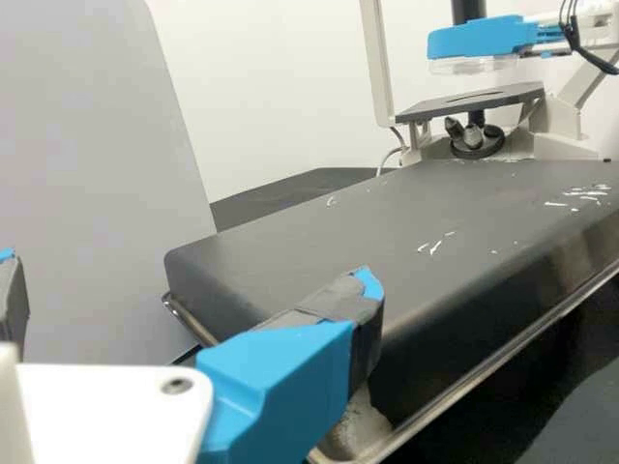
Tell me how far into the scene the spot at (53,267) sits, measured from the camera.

The depth is 29.6 cm.

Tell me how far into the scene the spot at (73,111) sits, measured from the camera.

The depth is 29.7 cm.

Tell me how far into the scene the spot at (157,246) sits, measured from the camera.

The depth is 34.0 cm.

